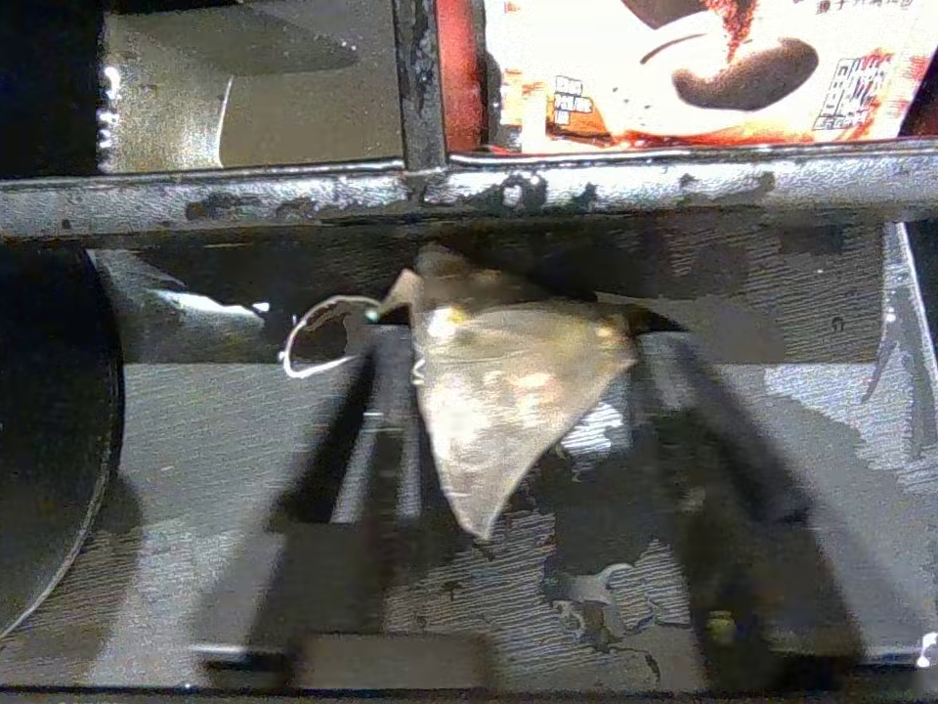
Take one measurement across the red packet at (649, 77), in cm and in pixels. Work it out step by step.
True size: about 6.7 cm
Opposite edges: (490, 77), (923, 77)
Size in pixels = 923 - 490 = 433 px
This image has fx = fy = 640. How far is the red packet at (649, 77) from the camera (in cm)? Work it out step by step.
Depth = focal length * true size / size in pixels = 640 * 6.7 / 433 = 9.9 cm
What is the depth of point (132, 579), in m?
0.141
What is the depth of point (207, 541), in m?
0.140
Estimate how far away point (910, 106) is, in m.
0.100
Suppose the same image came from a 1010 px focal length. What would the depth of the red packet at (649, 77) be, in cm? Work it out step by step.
Depth = focal length * true size / size in pixels = 1010 * 6.7 / 433 = 15.6 cm
